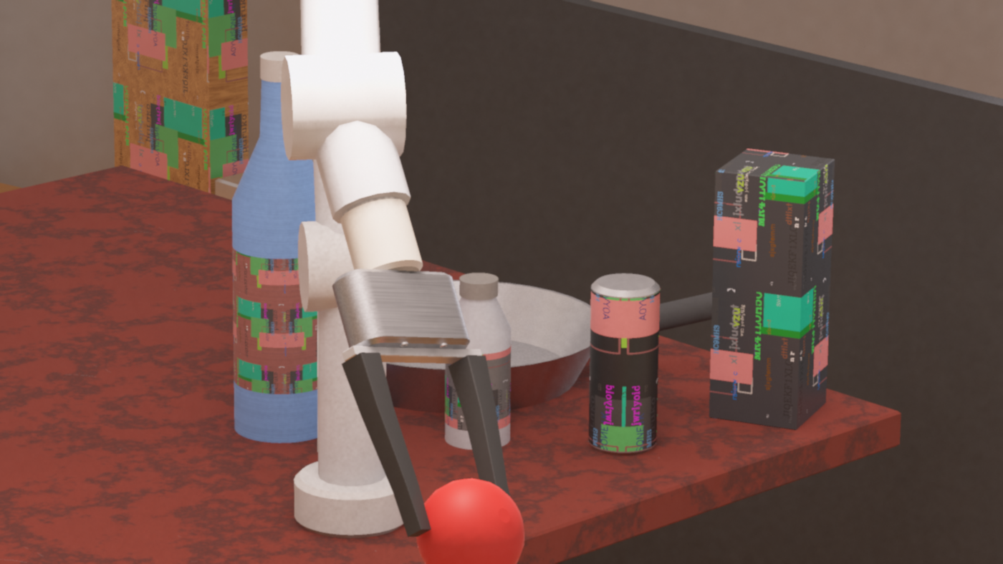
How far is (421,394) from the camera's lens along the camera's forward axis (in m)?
3.078

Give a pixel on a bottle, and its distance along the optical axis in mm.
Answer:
[272, 284], 2979 mm

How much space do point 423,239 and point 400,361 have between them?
1.593 m

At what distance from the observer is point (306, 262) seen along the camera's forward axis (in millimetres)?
2771

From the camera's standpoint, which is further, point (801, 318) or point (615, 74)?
point (615, 74)

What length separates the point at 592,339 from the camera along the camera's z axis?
2.982 m

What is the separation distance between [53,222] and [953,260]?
0.833 meters

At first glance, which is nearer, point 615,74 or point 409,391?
point 409,391

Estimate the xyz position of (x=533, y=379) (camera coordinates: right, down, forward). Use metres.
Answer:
(0.025, 0.078, 3.082)

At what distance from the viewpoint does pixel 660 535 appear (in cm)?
378.4

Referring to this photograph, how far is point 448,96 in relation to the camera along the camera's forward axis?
3.882 metres

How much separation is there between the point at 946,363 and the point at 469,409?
116.0 centimetres

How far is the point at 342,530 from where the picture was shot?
281.6 centimetres

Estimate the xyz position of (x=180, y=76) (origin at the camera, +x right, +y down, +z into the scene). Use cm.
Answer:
(-52.6, -33.7, 634.0)

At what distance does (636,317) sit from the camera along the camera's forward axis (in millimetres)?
2960

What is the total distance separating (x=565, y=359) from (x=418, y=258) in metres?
0.724

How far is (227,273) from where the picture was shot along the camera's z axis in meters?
3.447
